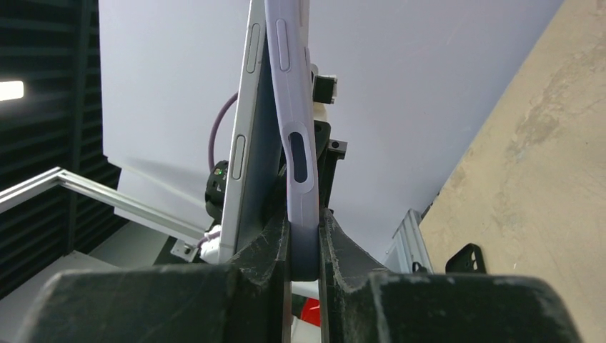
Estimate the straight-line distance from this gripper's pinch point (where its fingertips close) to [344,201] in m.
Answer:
0.672

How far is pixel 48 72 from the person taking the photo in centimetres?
210.1

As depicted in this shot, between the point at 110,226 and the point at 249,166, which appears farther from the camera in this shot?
the point at 110,226

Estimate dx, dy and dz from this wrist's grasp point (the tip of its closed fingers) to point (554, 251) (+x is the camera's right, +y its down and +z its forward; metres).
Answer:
(0.279, 0.060, 0.198)

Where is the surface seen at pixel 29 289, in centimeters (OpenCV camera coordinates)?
(-235.6, 96.2, 258.9)

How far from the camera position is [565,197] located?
0.360 metres

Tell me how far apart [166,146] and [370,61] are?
2.047 feet

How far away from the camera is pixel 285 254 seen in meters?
0.096

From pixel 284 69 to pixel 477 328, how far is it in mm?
99

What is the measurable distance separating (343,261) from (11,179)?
2930 mm

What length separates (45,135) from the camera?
2.245 metres

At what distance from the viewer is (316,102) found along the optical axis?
0.932ft

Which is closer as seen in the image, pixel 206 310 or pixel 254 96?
pixel 206 310

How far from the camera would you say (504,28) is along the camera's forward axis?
22.86 inches

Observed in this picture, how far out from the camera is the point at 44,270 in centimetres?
275.6

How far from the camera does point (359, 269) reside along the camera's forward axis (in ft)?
0.271

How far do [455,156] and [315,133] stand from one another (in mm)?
565

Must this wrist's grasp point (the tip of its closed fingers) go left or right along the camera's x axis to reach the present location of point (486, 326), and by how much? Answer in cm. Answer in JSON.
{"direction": "right", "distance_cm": 2.0}

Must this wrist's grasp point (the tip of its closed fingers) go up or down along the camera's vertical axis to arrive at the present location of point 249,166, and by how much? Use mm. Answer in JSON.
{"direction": "up", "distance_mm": 30}

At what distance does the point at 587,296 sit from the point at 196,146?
84.6 cm

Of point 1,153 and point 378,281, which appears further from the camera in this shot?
point 1,153

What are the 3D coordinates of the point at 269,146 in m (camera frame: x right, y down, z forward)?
(-0.018, -0.014, 0.145)

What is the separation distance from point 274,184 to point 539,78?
528 mm

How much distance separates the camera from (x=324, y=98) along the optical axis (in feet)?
0.929

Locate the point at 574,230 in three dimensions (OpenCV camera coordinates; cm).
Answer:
(29.0, 6.0, 33.3)

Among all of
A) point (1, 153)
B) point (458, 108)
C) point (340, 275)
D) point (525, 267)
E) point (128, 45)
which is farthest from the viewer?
point (1, 153)

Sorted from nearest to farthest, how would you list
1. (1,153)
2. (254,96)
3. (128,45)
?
(254,96)
(128,45)
(1,153)
